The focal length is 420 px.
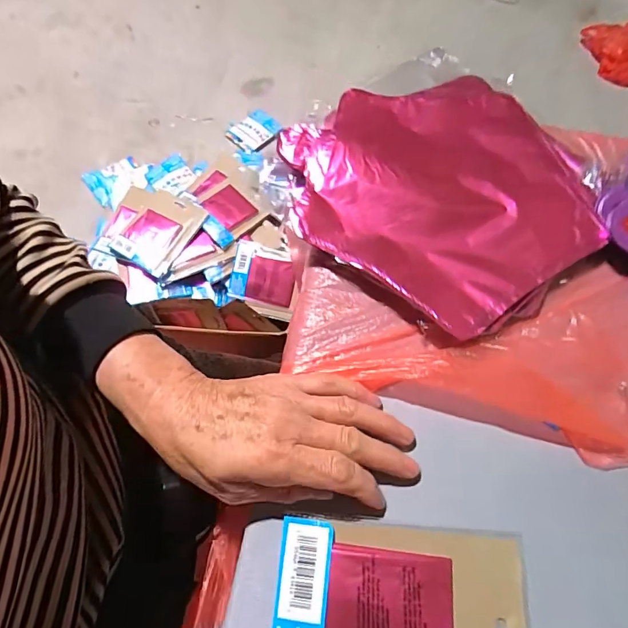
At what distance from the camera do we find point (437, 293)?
31.6cm

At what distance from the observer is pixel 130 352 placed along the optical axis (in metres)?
0.29

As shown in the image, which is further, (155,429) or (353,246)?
(353,246)

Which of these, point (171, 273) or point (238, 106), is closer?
point (171, 273)

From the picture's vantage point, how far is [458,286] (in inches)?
12.62

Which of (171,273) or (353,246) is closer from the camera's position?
(353,246)

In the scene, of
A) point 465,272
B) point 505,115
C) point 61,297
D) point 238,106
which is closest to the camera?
point 61,297

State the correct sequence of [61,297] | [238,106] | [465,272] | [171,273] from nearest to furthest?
[61,297] → [465,272] → [171,273] → [238,106]

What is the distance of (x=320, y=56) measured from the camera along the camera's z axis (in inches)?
61.15

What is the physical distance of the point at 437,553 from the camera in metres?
0.27

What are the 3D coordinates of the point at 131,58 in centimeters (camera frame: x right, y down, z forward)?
(-65.1, -91.0, 151.3)

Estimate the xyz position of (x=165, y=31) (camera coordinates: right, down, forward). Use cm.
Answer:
(-54.0, -102.3, 153.9)

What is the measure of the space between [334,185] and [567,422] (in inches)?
9.66

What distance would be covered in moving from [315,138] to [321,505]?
0.937 feet

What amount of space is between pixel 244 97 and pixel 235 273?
83.1cm

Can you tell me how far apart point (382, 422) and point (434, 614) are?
0.368ft

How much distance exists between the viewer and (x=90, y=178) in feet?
3.91

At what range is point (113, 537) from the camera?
12.14 inches

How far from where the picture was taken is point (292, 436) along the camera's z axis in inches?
10.17

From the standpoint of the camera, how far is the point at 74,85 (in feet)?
4.39

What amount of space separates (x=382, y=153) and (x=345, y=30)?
4.551 feet

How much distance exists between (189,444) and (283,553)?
0.297ft

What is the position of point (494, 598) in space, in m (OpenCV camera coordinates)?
(0.110, 0.174, 0.259)
